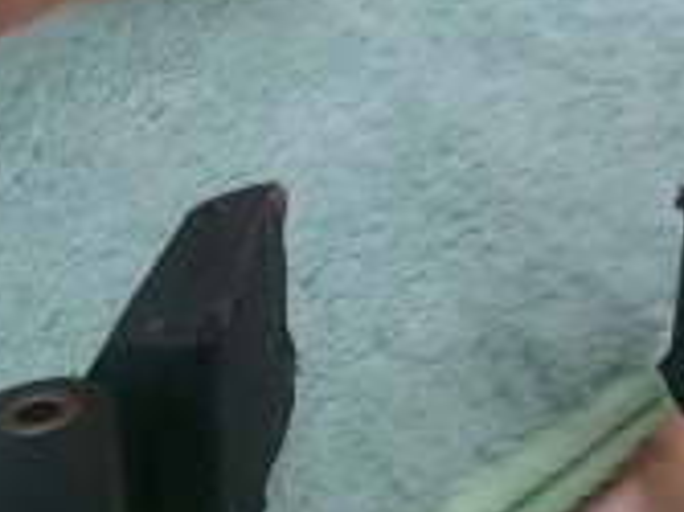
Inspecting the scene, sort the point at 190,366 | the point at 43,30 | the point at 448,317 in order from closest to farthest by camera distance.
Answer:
1. the point at 190,366
2. the point at 448,317
3. the point at 43,30

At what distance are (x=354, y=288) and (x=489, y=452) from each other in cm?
2.8

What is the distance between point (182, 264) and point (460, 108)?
3.08 inches

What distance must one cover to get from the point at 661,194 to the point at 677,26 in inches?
1.79

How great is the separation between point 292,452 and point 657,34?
9.8 cm

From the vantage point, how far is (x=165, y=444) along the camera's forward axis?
7.2cm

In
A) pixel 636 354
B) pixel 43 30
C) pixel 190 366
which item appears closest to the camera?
pixel 190 366

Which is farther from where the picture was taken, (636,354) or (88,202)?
(88,202)

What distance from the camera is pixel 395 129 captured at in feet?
0.49

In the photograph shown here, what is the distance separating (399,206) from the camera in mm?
133

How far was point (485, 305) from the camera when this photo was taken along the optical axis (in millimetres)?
126

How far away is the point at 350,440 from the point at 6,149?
0.09 meters

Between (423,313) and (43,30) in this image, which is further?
(43,30)

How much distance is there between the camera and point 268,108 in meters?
0.16

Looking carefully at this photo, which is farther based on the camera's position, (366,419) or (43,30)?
(43,30)

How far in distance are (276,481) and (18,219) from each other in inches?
2.91

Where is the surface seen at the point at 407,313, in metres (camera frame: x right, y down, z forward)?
(0.009, 0.008, 0.122)

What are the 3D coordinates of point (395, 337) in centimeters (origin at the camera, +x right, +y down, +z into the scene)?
(0.8, 1.1, 12.2)

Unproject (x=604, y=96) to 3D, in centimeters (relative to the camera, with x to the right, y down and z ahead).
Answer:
(4.3, -2.6, 14.2)

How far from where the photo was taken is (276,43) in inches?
6.65

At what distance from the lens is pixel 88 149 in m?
0.16

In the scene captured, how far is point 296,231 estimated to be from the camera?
13.4 cm

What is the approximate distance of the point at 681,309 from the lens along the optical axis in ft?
0.30
